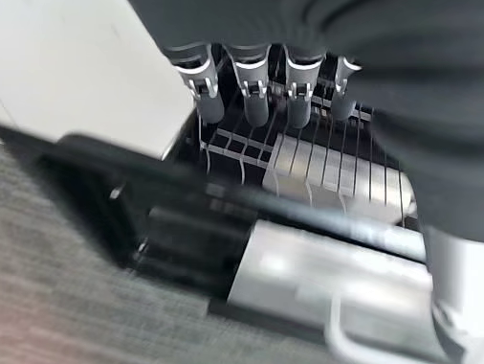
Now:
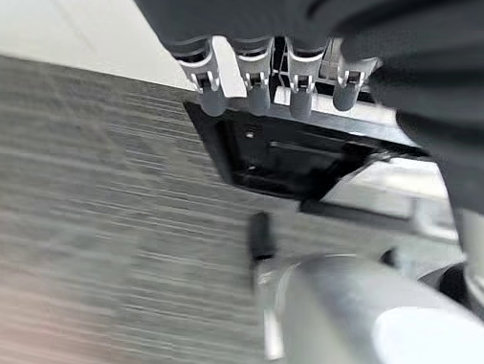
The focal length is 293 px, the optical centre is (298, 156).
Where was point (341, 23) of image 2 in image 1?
on the gripper
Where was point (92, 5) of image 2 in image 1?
[6, 90]
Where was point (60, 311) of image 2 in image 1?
out of view
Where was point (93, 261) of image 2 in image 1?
out of view
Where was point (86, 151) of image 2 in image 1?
out of view
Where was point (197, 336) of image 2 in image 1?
out of view
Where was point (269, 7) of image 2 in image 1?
on the gripper
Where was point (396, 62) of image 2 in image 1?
on the gripper
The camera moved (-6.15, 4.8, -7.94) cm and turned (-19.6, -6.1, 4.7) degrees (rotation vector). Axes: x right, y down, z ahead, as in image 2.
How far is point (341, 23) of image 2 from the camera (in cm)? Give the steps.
Match in image 1: it moves with the camera, so can't triangulate
Depth by eye ~ 6.1 cm
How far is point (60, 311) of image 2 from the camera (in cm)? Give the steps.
Match in image 1: out of view, so can't triangulate
Depth by eye ~ 64.1 cm
